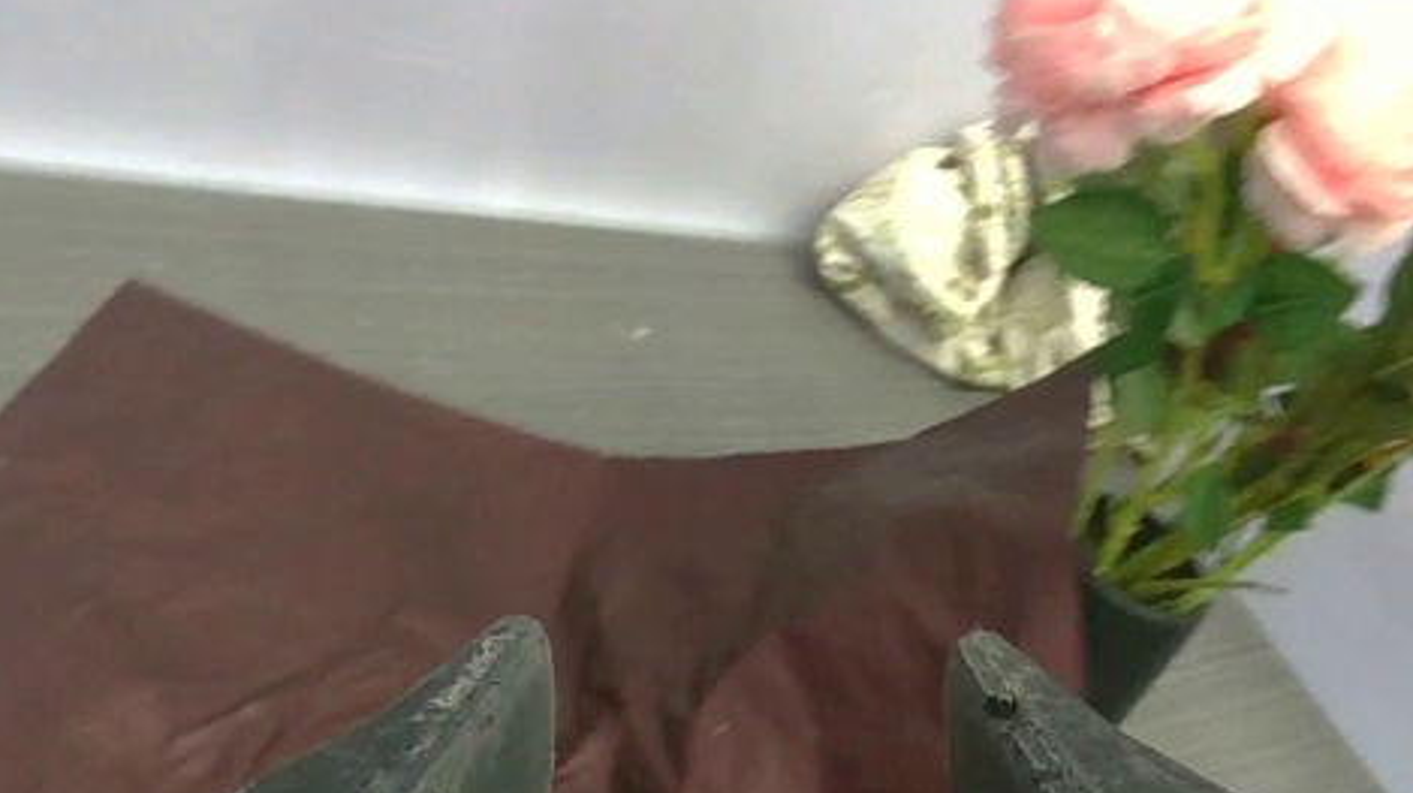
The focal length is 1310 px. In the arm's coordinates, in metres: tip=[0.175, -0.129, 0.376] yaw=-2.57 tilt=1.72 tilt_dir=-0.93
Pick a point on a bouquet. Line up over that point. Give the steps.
Bouquet: at (1248, 58)
Spot straight below the gripper: below the image
Error right in the image ≈ 0.098 m
Error up in the image ≈ 0.178 m
Image right, in the arm's axes = (cos(yaw), sin(yaw)) = (cos(-2.57), sin(-2.57)) = (-0.841, -0.541)
Image up, in the arm's axes = (-sin(yaw), cos(yaw)) = (0.541, -0.841)
Move = error right · image right + error up · image up = 0.098 · (-0.841, -0.541) + 0.178 · (0.541, -0.841) = (0.014, -0.203) m
New position = tip + move = (0.175, -0.129) + (0.014, -0.203) = (0.189, -0.332) m
Distance to move = √(0.014² + (-0.203)²) = 0.203 m
Lined up before moving (within 0.02 m)? 0.203 ≥ 0.02, so no
